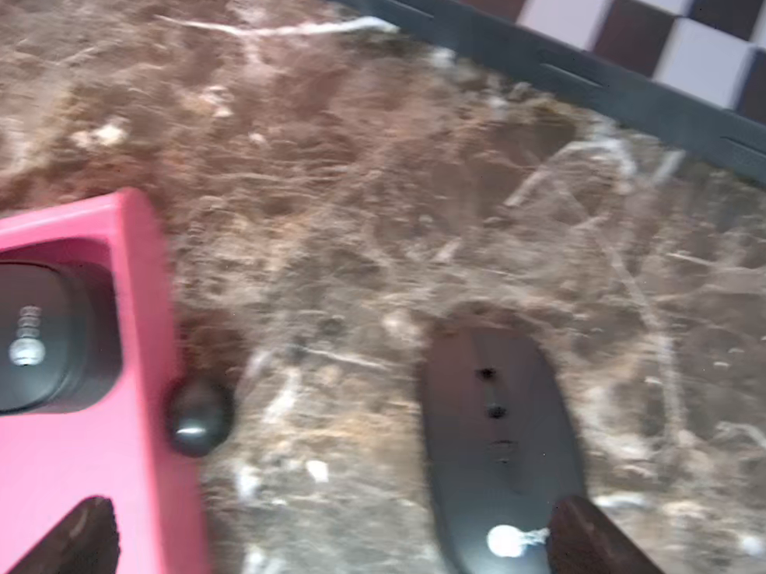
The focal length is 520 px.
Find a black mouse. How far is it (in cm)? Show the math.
Pixel: (498, 428)
Edges: (427, 481), (582, 465)
Apparent size = sqrt((582 - 427)^2 + (481 - 465)^2) = 156 px
True size: about 5.6 cm
Depth = focal length * true size / apparent size = 520 * 5.6 / 156 = 18.7 cm
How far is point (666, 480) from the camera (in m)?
0.21
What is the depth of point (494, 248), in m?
0.23
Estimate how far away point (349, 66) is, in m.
0.25
